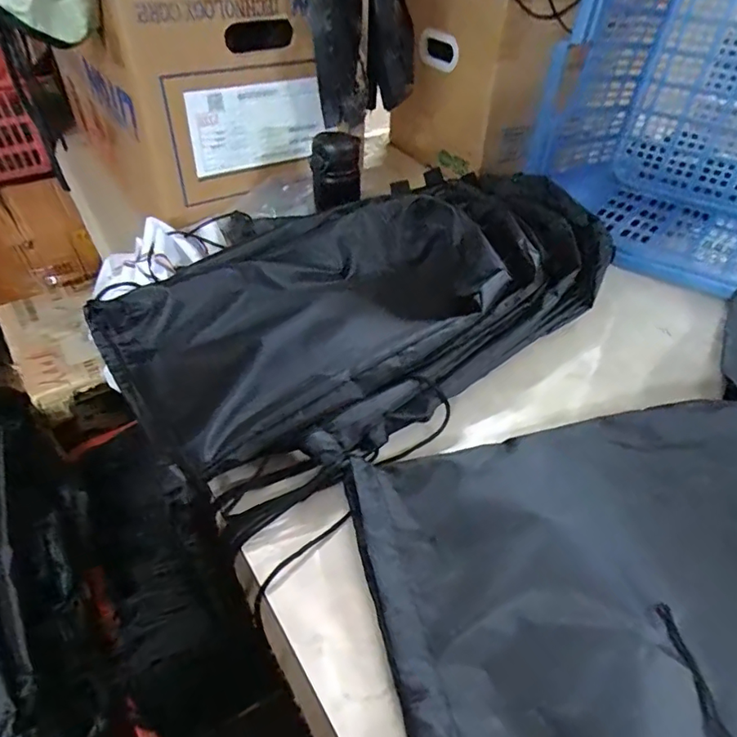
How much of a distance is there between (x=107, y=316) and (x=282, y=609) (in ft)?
1.11

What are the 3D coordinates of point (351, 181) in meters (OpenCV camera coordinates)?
(-0.022, -0.246, 0.693)

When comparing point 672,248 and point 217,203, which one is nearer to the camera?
point 217,203

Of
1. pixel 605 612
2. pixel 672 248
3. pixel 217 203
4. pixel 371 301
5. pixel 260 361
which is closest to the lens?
pixel 605 612

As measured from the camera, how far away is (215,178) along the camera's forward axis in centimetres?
67.5

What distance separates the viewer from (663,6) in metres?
0.78

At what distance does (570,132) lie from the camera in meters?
0.78

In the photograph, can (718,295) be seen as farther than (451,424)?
Yes

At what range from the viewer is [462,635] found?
358mm

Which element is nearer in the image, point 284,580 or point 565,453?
point 284,580

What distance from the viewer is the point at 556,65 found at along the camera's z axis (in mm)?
692

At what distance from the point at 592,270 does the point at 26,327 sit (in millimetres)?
998

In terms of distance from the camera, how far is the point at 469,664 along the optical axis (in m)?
0.34

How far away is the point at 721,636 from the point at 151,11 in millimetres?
737

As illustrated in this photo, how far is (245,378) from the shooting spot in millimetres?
476

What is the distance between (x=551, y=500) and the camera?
421 mm

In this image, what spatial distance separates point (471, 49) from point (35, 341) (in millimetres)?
904

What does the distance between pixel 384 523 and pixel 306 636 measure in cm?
9.6

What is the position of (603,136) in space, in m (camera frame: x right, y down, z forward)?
(0.385, -0.380, 0.863)

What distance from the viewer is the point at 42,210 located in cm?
104.1

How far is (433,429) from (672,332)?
33.5cm

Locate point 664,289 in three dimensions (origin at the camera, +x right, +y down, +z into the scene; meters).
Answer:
(0.377, -0.100, 0.671)

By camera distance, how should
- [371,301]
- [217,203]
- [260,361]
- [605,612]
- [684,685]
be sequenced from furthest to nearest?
1. [217,203]
2. [371,301]
3. [260,361]
4. [605,612]
5. [684,685]
